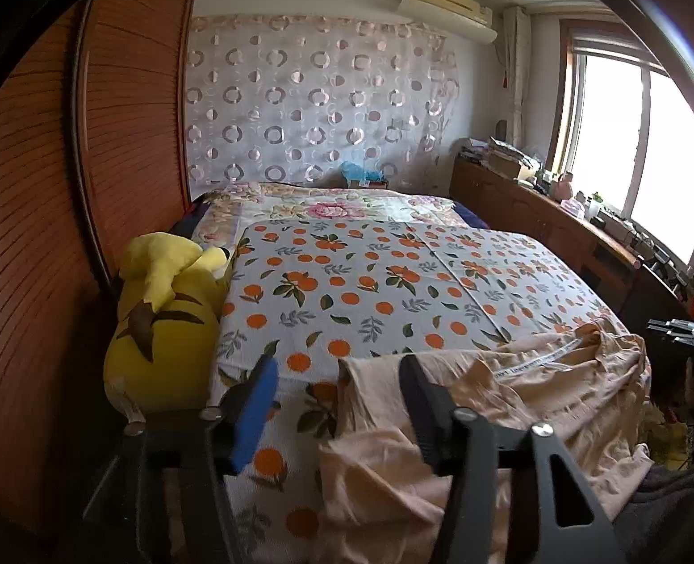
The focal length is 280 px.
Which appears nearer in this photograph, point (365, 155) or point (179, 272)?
point (179, 272)

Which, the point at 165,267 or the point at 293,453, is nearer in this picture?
the point at 293,453

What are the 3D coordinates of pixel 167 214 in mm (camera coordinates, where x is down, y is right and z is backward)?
(-275, -696, -894)

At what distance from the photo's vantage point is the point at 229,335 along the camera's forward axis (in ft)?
0.761

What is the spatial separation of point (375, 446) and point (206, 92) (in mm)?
2228

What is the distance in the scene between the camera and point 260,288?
0.967ft

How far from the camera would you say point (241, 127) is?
5.557 ft

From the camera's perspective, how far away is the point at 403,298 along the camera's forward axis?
1.030 ft

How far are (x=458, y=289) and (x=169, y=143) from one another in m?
1.120

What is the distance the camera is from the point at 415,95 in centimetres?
178.7

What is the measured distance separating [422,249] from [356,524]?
381 mm

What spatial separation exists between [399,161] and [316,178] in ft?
2.292

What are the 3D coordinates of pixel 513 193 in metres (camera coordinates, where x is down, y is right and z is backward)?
(-0.632, 1.164, -1.612)

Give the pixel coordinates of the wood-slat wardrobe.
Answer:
(54, 217)

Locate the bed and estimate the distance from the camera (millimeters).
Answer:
(367, 279), 337 millimeters

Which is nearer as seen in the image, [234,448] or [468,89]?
[234,448]

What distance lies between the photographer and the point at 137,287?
392 mm

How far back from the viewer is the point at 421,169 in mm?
2173

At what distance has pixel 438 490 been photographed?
12.1cm
